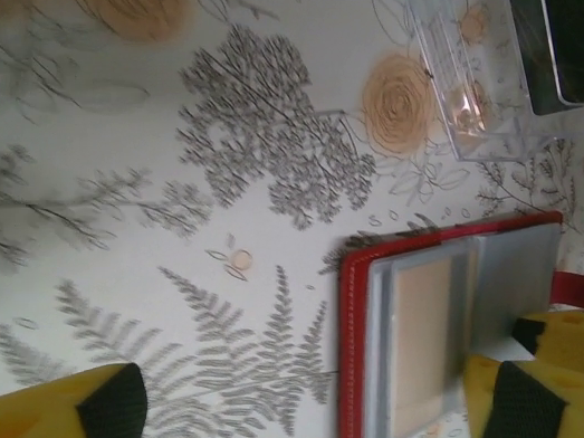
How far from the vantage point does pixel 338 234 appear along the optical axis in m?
0.177

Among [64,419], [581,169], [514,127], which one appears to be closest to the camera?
[64,419]

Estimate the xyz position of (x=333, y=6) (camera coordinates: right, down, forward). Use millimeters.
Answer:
(15, -76, 155)

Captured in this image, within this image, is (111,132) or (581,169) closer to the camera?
(111,132)

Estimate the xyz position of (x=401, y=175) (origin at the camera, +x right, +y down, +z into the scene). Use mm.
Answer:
(48, -19, 187)

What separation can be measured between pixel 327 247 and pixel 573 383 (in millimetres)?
109

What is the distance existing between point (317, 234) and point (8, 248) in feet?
0.333

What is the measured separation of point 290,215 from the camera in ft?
0.539

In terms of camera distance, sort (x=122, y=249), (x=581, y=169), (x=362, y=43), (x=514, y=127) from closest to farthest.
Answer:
(x=122, y=249)
(x=362, y=43)
(x=514, y=127)
(x=581, y=169)

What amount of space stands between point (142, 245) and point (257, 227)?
40mm

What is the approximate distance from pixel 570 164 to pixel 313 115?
7.14 inches

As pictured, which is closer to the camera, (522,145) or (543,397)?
(543,397)

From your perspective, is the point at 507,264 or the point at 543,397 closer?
the point at 543,397

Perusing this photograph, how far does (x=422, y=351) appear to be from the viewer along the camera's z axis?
0.202m

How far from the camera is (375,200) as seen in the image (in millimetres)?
183

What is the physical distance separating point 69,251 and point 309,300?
0.089 m

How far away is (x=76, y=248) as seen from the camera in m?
0.131

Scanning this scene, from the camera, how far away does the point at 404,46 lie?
17.4 centimetres

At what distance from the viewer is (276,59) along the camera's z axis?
0.149 meters

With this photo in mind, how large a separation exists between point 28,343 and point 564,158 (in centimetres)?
27.4

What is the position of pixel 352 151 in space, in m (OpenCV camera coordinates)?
(0.024, -0.027, 0.172)

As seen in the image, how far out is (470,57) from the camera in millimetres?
193

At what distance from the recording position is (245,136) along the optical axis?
149mm
